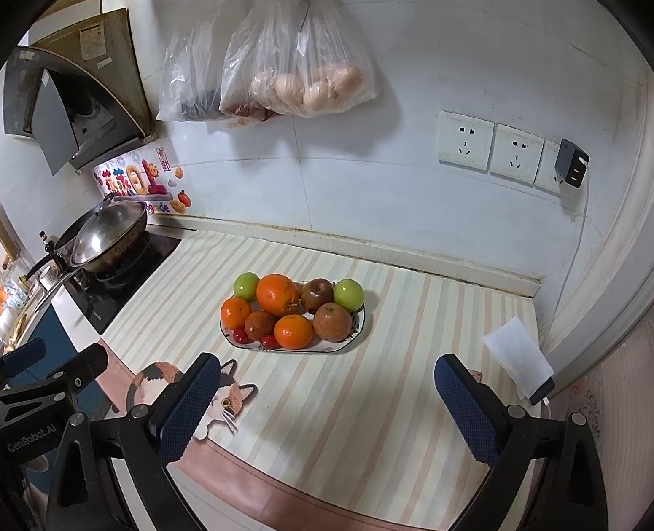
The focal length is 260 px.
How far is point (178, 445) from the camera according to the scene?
66 millimetres

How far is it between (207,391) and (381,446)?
0.33 metres

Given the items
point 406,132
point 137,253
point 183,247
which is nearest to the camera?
point 406,132

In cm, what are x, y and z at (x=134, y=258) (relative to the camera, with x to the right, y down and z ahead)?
(-57.6, -2.9, 62.5)

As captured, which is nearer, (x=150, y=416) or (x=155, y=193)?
(x=150, y=416)

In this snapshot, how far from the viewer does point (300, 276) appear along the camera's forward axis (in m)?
0.58

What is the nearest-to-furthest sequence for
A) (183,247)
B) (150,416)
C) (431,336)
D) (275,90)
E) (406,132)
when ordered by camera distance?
(150,416) < (275,90) < (406,132) < (431,336) < (183,247)

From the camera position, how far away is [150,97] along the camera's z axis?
1.567 ft

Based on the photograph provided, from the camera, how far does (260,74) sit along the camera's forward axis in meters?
0.30

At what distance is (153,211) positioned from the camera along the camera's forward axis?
2.801 ft

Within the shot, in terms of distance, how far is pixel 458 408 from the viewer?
8.4 cm

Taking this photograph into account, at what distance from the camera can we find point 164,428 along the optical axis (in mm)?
61

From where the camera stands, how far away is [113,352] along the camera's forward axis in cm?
45.5

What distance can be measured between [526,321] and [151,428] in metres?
0.60

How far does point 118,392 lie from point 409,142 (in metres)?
0.76

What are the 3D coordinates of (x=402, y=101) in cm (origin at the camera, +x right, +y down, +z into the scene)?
(12.0, -26.3, 34.3)

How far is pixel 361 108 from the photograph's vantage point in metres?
0.38

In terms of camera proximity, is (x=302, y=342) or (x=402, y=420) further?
(x=302, y=342)

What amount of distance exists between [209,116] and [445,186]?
43.2cm

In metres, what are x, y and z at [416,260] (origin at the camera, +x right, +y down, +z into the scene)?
(0.194, -0.013, 0.543)

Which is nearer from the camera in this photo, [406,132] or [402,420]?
[402,420]

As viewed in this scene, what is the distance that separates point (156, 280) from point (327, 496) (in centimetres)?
67.4

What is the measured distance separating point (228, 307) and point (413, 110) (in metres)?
0.46
